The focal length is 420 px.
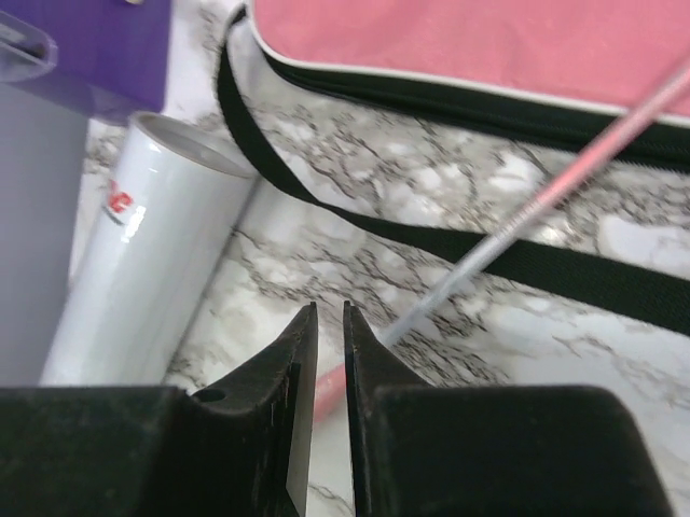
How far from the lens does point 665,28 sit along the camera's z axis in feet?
0.440

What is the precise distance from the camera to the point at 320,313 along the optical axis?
0.721ft

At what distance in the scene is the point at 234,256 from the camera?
25.2 cm

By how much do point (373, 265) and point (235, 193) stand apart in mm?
79

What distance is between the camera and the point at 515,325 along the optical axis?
0.170 meters

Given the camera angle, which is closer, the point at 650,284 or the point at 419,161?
the point at 650,284

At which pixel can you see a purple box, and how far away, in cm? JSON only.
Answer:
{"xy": [86, 43], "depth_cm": 24.4}

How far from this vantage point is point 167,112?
285mm

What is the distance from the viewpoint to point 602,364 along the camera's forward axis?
0.154 m

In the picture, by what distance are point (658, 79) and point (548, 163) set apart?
42mm

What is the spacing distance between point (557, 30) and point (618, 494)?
16.6 centimetres

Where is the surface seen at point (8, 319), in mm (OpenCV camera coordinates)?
(-295, 51, 363)

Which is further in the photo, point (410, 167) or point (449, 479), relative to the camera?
point (410, 167)

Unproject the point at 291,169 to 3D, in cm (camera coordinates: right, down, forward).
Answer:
(-3.0, -4.9, 22.9)

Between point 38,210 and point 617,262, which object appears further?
point 38,210

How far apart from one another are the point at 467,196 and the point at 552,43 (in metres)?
0.063

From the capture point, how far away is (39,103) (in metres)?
0.339

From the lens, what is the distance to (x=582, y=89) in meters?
0.146
